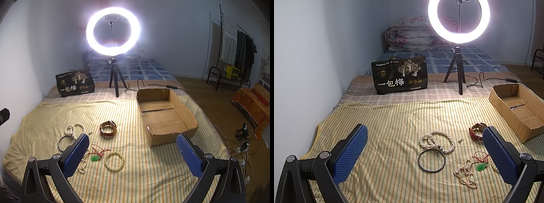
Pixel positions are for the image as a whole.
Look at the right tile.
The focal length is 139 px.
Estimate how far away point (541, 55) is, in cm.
162.6
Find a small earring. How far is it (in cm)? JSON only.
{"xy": [460, 140], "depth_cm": 36.1}
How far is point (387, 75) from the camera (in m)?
0.571
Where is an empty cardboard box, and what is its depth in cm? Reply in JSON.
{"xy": [522, 106], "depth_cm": 46.4}
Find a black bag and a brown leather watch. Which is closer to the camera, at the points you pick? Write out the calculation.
Black bag: at (400, 78), depth ≈ 58.7 cm
Brown leather watch: at (476, 131), depth ≈ 39.2 cm
Comparison: 39.2 < 58.7
Closer to the camera: brown leather watch
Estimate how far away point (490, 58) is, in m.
1.110
